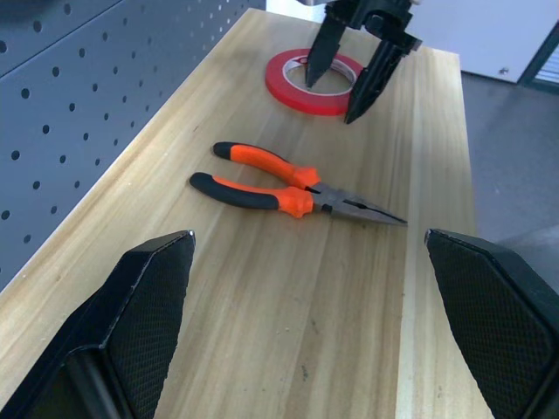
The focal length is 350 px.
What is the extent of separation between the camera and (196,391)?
6.91 inches

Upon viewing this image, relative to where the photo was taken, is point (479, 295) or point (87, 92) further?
point (87, 92)

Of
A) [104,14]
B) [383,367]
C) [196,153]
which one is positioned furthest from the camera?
[196,153]

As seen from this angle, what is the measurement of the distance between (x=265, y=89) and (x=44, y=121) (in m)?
0.207

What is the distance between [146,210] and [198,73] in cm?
18.5

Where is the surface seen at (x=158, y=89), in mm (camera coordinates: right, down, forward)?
(-108, -110, 308)

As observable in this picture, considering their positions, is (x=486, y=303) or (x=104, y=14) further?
(x=104, y=14)

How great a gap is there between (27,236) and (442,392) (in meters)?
0.257

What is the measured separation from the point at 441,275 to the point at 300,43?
1.294 ft

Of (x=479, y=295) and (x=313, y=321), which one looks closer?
(x=479, y=295)

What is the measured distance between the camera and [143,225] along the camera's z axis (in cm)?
23.6

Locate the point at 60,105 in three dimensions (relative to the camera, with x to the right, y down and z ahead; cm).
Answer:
(-13.3, -6.5, 20.7)

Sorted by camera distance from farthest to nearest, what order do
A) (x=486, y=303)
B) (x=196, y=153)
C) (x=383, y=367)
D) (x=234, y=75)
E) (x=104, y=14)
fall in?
1. (x=234, y=75)
2. (x=196, y=153)
3. (x=104, y=14)
4. (x=383, y=367)
5. (x=486, y=303)

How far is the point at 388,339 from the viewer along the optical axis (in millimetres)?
199

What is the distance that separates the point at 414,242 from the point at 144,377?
21.4cm

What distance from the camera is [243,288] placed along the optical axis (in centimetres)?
21.2

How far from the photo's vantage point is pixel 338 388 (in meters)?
0.181

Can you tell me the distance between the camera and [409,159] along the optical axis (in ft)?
0.983

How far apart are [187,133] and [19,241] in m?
0.149

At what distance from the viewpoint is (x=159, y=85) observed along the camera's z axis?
308 mm

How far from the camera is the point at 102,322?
2.37 inches

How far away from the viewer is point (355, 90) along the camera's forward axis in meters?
0.322

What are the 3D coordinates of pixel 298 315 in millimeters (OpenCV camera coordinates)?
(12, 62, 204)
